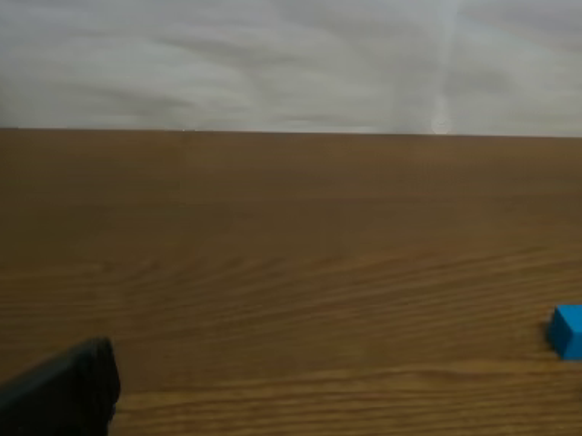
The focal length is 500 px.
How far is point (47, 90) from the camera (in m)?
0.56
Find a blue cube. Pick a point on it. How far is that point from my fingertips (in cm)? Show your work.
Where the fingertips would meet: at (350, 373), depth ≈ 9.6 cm
Blue cube: at (576, 331), depth ≈ 33.2 cm
Ahead = object depth - fingertip depth = 33.2 - 9.6 = 23.6 cm
Right of the fingertips ≈ 15.4 cm
Down from the fingertips ≈ 6.0 cm
Straight-line distance = sqrt(ahead^2 + right^2 + down^2) = sqrt(23.6^2 + 15.4^2 + 6.0^2) = 28.8 cm
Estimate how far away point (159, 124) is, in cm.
60.7
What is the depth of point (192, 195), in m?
0.48
